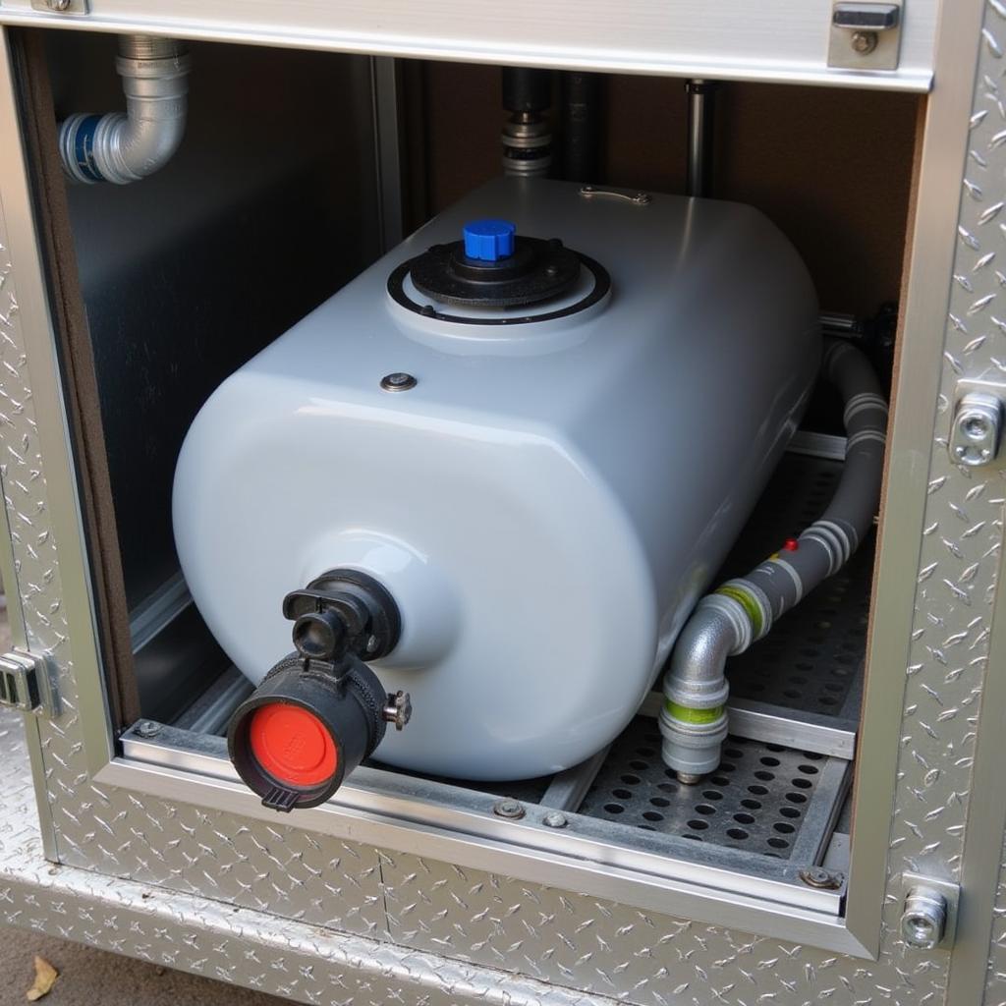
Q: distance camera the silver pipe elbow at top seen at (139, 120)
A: ~178.4 cm
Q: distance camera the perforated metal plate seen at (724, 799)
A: ~192.2 cm
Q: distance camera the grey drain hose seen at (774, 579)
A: ~196.0 cm
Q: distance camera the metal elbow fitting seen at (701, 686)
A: ~187.9 cm
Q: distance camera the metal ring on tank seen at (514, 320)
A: ~187.0 cm
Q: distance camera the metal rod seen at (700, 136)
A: ~228.0 cm
